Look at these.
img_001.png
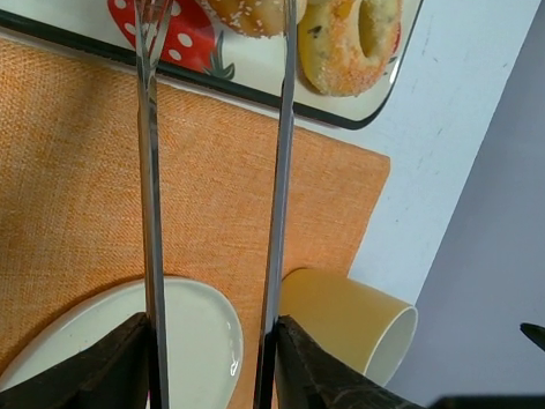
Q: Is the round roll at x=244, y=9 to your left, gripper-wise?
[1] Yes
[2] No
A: 2
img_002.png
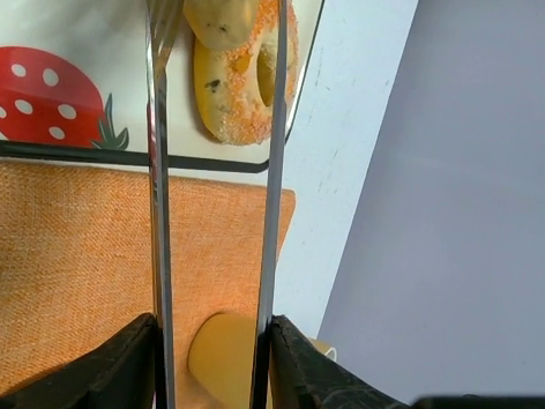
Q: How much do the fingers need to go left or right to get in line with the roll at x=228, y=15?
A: right by 0.4 centimetres
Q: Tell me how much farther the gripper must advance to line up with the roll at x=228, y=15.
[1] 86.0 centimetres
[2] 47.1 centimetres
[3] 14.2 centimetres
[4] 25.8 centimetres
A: 3
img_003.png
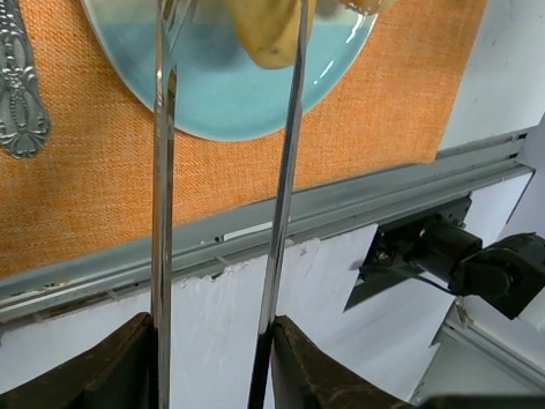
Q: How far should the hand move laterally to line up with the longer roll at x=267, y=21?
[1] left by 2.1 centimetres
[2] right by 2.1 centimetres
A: 2
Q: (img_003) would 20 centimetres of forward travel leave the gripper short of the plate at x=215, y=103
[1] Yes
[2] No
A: 2
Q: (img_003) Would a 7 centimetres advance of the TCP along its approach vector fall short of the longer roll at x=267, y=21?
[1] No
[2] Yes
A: 2
